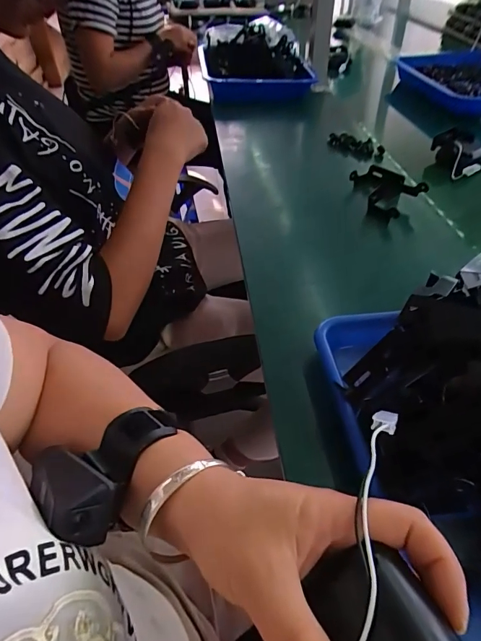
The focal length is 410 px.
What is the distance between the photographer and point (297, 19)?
2.015m

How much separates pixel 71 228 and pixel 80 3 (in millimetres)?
1418

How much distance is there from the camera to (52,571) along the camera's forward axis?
0.607 feet

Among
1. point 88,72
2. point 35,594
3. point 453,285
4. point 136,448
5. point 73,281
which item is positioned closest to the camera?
point 35,594

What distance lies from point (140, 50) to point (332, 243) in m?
0.985

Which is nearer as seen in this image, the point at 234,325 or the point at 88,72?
the point at 234,325

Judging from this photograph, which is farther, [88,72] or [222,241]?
[88,72]

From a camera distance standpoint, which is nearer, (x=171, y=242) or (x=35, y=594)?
(x=35, y=594)

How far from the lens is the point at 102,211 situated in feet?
2.152

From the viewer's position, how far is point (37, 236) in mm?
464

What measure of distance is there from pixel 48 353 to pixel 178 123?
17.06 inches

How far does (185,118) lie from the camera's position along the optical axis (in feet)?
2.003

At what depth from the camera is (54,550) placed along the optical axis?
0.624ft

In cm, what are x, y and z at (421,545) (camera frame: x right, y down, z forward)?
(7.7, 9.6, 17.4)

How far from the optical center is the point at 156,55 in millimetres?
1401

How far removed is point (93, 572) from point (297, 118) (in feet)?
3.515

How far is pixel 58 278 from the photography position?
48.0 cm

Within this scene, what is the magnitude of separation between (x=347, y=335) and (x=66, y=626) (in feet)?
1.007

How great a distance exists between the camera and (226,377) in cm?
68.6

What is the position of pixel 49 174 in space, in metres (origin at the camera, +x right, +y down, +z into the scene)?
(-0.265, -0.203, 0.567)

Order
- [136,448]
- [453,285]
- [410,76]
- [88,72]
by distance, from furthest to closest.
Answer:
[88,72]
[410,76]
[453,285]
[136,448]

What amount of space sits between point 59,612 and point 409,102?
129.8 centimetres

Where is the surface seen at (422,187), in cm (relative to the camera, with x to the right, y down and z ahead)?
(25.7, -18.9, 57.8)
